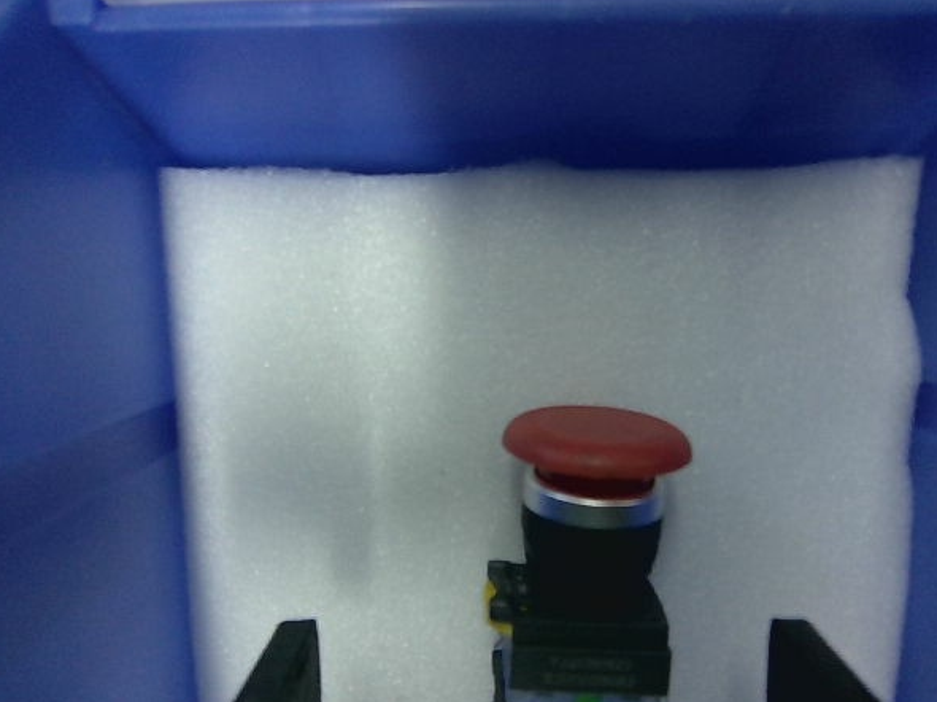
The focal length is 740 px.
The gap from the gripper tips to the red button is around 4.5 cm.
